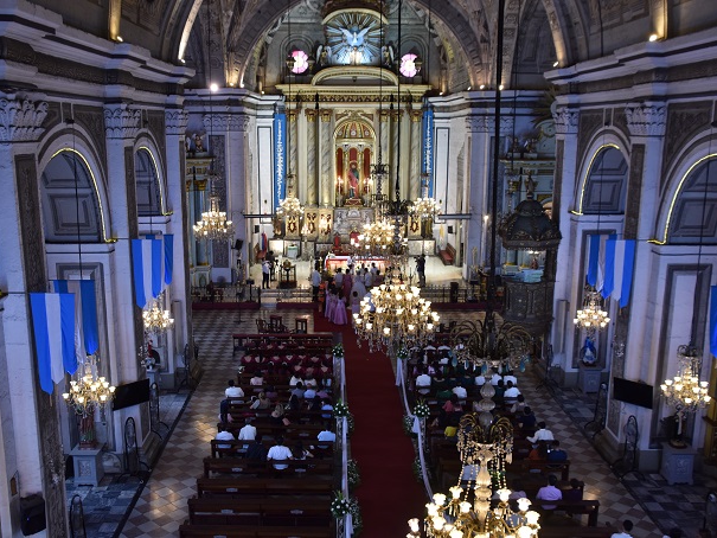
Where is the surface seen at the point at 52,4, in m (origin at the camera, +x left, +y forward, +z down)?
(4.95, 10.98, -4.29)

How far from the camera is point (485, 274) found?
27.7 meters

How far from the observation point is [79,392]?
11.9m

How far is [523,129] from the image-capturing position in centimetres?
2737

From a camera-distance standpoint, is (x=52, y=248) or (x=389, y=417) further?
(x=389, y=417)

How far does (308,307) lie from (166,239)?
11.1 m

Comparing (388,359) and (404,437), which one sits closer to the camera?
(404,437)

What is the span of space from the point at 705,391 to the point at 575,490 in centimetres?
300

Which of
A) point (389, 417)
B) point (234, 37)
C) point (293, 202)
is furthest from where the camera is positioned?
point (293, 202)

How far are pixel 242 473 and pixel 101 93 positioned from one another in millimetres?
8101

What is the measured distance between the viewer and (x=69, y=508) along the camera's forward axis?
12.7m

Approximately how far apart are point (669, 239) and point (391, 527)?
7.89m

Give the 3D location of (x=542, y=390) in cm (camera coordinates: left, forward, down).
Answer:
(-521, 1960, 345)

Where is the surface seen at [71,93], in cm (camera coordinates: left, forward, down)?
(501, 1186, -307)

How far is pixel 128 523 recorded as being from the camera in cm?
1278

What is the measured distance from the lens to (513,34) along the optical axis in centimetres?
2578

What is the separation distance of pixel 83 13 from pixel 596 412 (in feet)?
47.0

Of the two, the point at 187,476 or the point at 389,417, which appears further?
the point at 389,417

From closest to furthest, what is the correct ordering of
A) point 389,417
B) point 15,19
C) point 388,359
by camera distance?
point 15,19 < point 389,417 < point 388,359

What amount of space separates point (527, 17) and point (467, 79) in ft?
20.7

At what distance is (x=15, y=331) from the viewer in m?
9.57

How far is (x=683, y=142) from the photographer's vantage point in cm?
1330

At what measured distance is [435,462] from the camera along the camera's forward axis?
14673 millimetres
